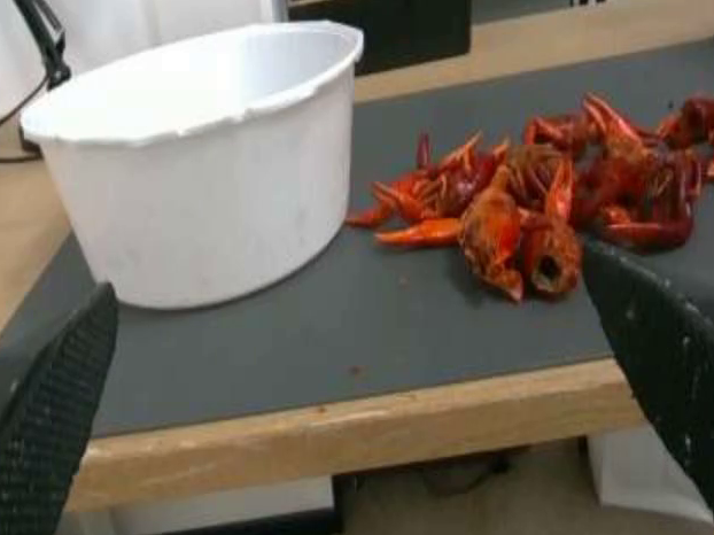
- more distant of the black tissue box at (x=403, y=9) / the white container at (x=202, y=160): black tissue box
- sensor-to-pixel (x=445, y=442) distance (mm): 264
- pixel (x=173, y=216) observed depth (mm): 311
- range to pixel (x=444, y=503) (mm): 1225
